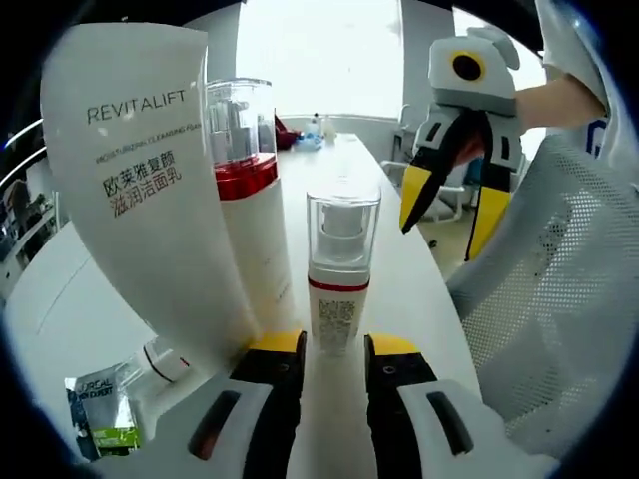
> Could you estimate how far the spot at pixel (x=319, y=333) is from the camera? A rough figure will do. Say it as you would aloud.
Four inches
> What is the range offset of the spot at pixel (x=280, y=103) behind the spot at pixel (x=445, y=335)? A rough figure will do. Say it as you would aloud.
Sixty-nine inches
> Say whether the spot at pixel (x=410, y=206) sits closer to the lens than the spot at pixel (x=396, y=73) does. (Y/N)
Y
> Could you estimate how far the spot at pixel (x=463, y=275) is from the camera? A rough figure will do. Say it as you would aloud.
Seven inches
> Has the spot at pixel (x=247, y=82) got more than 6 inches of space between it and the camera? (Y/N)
N
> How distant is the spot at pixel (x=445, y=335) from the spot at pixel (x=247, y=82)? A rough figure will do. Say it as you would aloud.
Nine inches
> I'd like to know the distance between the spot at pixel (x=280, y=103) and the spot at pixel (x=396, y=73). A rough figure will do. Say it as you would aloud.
Fifty-one inches
